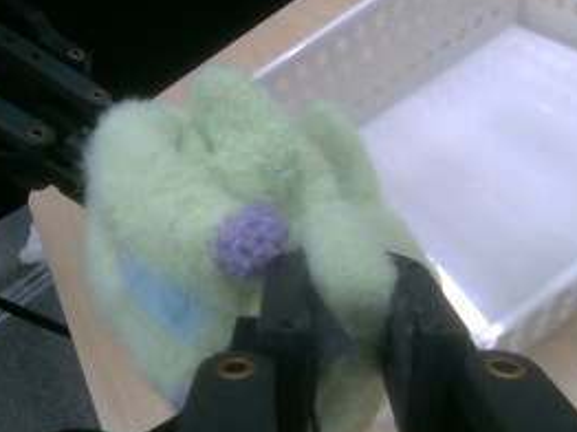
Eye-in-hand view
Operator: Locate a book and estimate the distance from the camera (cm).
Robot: Can't see any book
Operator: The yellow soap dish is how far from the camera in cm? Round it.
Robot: Not in view
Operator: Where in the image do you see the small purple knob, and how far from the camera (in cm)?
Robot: (249, 236), 9 centimeters
